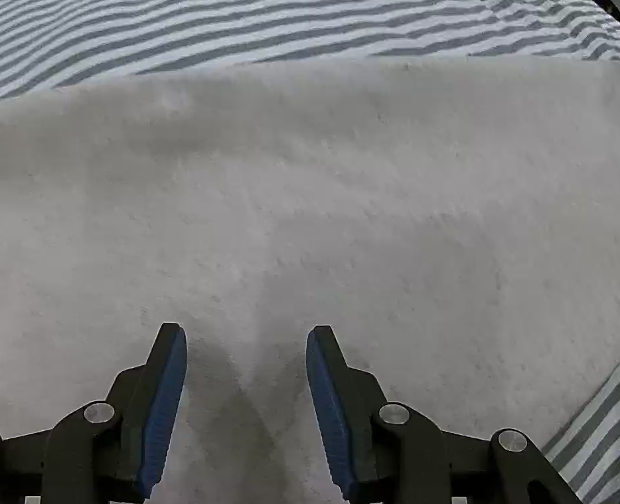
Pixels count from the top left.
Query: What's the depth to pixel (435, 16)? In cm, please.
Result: 26.9 centimetres
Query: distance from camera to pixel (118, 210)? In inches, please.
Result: 6.0 inches
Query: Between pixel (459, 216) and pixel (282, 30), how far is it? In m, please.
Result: 0.155 metres
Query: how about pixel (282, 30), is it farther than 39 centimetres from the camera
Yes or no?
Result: no
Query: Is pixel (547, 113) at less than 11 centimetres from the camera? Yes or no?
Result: no
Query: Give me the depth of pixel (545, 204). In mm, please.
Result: 192 millimetres
